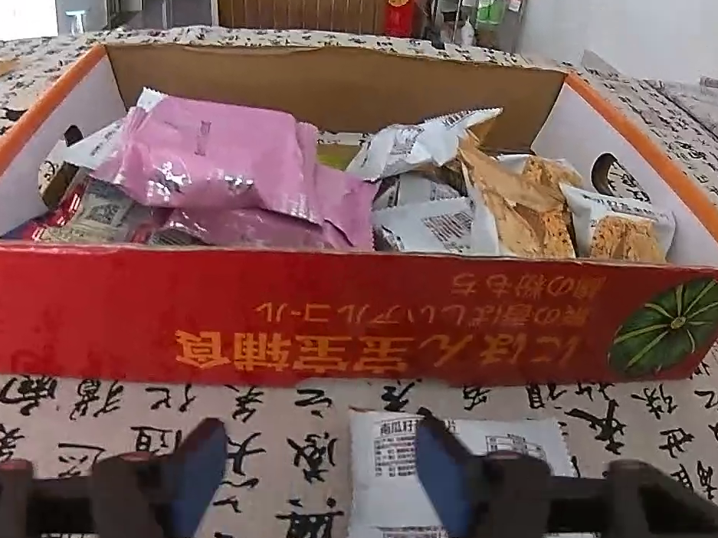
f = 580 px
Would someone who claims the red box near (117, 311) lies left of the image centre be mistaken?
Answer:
No
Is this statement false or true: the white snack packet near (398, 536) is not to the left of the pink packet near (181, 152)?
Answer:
True
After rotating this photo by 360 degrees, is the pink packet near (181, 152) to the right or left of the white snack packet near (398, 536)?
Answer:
Left
